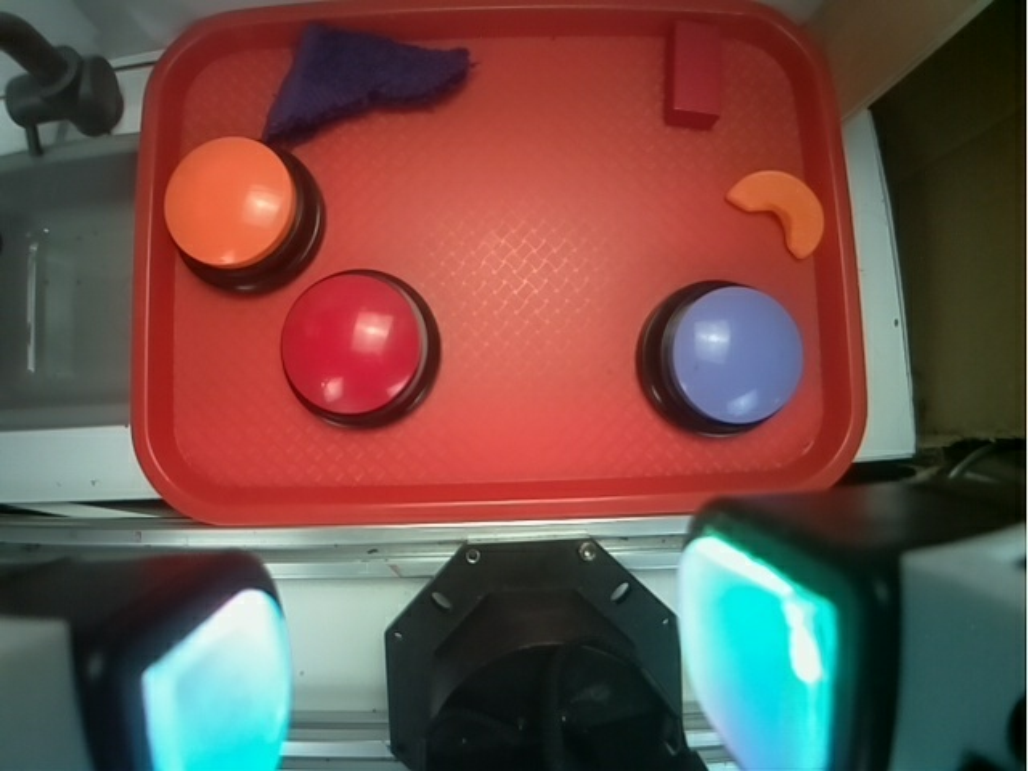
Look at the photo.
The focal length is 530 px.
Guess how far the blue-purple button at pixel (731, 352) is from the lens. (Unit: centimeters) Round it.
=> 27 centimeters
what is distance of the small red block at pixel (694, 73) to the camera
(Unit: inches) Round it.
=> 12 inches
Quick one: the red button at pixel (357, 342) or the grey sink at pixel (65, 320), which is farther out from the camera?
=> The grey sink
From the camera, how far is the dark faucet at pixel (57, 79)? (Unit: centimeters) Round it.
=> 27 centimeters
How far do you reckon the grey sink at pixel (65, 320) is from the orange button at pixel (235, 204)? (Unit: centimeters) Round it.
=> 14 centimeters
